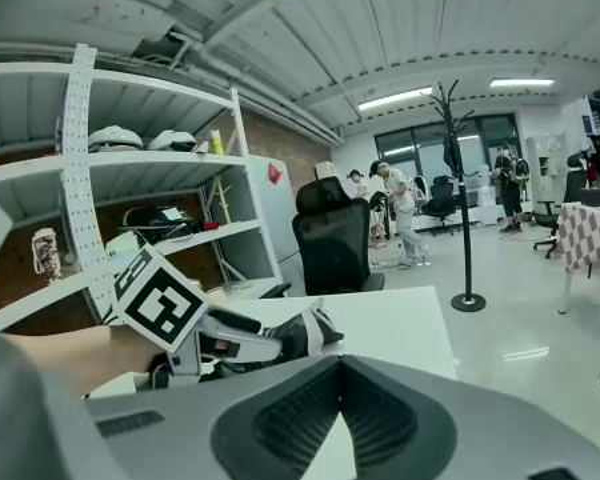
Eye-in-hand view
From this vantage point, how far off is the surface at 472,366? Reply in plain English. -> It's 0.74 meters away.
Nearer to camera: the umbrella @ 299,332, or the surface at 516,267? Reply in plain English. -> Should be the umbrella @ 299,332.
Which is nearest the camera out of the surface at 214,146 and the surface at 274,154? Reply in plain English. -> The surface at 214,146 is closer to the camera.
